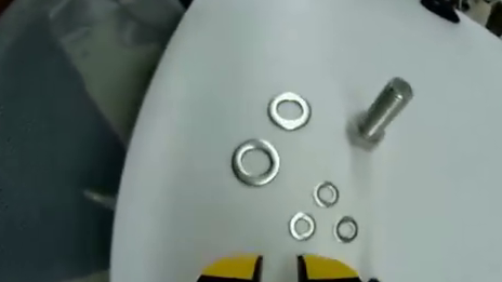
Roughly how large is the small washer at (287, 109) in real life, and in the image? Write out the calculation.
True size ≈ 3.4 cm
Edges: (275, 97), (303, 125)
Size in the image = √((303 − 275)² + (125 − 97)²) = 40 px
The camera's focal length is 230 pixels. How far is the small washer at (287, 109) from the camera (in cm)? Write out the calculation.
Depth = focal length × true size ÷ size in the image = 230 × 3.4 ÷ 40 = 19.6 cm
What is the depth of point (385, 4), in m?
0.287
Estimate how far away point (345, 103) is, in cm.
19.4
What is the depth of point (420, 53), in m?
0.241
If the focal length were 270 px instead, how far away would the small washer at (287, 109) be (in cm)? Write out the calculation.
Depth = focal length × true size ÷ size in the image = 270 × 3.4 ÷ 40 = 22.9 cm
